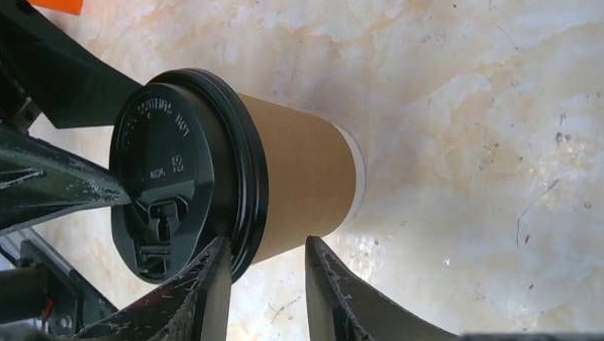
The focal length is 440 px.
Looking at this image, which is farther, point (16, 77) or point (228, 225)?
point (16, 77)

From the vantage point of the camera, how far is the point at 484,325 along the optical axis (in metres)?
0.19

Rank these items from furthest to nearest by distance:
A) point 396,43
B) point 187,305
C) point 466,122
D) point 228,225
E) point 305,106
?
point 305,106, point 396,43, point 466,122, point 228,225, point 187,305

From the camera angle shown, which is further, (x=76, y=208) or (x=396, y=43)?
(x=396, y=43)

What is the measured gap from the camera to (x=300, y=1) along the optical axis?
0.828 feet

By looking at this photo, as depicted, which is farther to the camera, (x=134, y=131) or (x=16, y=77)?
(x=16, y=77)

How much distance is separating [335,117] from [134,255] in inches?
4.89

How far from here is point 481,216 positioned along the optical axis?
0.19 meters

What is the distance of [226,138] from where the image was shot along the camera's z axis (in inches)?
6.00

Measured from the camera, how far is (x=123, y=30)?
1.290ft

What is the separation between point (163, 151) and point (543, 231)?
14.9 centimetres

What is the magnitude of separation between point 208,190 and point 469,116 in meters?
0.12

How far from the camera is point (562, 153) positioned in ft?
0.55

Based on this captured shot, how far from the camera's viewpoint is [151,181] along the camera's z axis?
17.0 cm

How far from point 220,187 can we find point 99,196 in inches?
2.60

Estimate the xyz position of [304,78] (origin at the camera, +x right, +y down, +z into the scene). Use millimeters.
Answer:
(1, -52, 251)

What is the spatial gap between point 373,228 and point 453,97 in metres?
0.07

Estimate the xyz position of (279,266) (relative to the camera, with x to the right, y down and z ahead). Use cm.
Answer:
(-1.4, 5.9, 26.5)

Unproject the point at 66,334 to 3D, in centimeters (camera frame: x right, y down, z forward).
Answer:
(-26.6, 18.4, 47.0)

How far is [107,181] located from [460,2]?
6.54 inches

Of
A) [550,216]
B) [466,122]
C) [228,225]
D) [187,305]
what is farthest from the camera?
[466,122]

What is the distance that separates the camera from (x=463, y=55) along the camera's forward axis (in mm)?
192

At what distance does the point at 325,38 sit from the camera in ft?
0.79
